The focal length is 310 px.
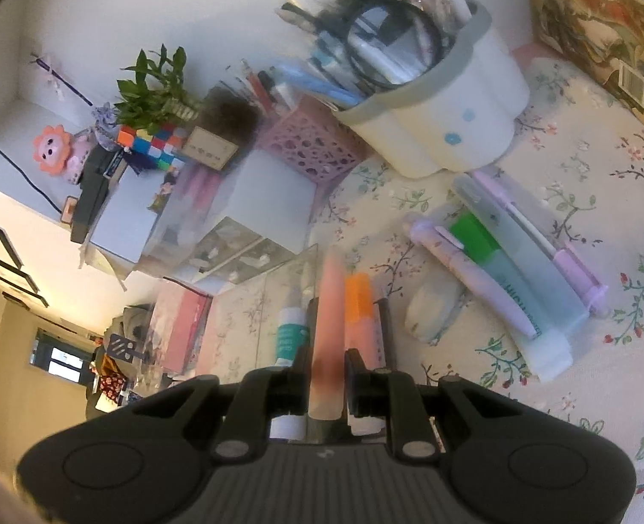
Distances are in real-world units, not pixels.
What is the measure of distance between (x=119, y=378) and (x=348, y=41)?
2.90 metres

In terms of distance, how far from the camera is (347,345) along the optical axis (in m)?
0.21

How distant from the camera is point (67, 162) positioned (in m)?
0.32

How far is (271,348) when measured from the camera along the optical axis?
31.2 centimetres

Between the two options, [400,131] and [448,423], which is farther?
[400,131]

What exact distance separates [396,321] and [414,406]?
0.15 meters

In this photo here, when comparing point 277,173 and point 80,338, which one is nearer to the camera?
point 277,173

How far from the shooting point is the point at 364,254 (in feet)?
0.89

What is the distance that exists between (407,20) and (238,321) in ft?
1.20

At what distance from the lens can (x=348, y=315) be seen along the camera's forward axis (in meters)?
0.23

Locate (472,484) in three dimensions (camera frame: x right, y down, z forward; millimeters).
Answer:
(27, 39, 42)

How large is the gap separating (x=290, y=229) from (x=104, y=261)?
235 mm

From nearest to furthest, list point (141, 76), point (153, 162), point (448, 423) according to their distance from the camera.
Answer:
point (448, 423)
point (141, 76)
point (153, 162)

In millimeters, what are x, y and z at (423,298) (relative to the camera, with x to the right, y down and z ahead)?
(65, 22, 195)

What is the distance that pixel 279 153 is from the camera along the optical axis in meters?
0.34

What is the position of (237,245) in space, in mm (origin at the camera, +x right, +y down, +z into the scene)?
(-92, -18, 339)

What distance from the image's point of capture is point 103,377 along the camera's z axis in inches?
88.99

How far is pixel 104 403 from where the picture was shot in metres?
2.17

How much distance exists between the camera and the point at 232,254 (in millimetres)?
360

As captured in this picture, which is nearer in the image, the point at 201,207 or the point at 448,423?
the point at 448,423

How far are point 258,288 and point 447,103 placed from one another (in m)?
0.29

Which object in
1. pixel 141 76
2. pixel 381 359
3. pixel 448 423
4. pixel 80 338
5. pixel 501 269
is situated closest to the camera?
pixel 448 423

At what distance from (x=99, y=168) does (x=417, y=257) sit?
1.317 feet
